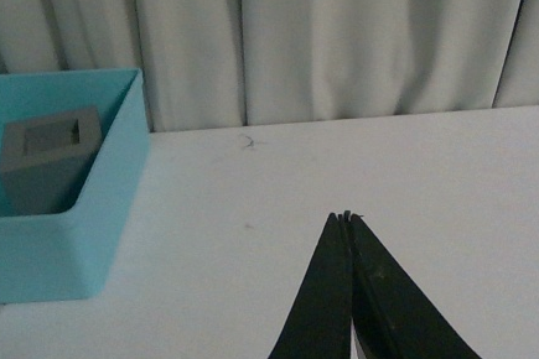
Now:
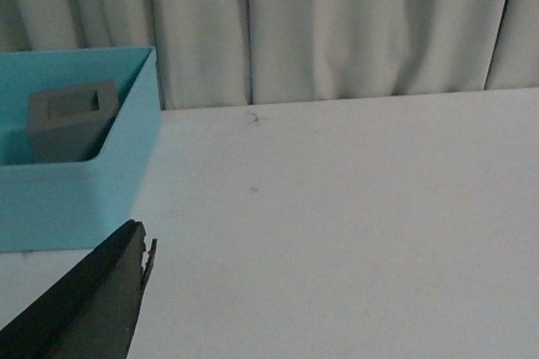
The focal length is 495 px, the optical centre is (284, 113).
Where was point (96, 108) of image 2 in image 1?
[76, 141]
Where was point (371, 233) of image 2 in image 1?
hidden
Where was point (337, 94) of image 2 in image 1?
[337, 114]
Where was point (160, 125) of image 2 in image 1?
[147, 151]
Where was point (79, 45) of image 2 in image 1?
[58, 61]
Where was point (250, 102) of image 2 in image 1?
[245, 123]
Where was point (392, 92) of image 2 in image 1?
[395, 111]
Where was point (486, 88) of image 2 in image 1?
[494, 106]
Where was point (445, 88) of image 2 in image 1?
[451, 106]
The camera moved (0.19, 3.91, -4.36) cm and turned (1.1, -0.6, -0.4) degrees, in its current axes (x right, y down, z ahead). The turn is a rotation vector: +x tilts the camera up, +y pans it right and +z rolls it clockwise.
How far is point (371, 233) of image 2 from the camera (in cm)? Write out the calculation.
In image 1: hidden, so can't triangulate
Estimated depth ≈ 47.0 cm
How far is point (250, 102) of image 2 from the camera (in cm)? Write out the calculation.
In image 1: (245, 123)
Lens distortion: small
Without the rotation = (245, 123) rotated by (-1.1, 0.6, 0.4) degrees = (250, 132)
Parallax in y = 132 - 102 = 30 px
Pixels from centre = 132 - 113 = 19 px
Depth = (focal length · move down - pixels from centre · move ahead) / parallax = (495 · 3.91 - 19 · (-4.36)) / 30 = (1935.45 - (-82.84)) / 30 = 2018.29 / 30 = 67.3 cm
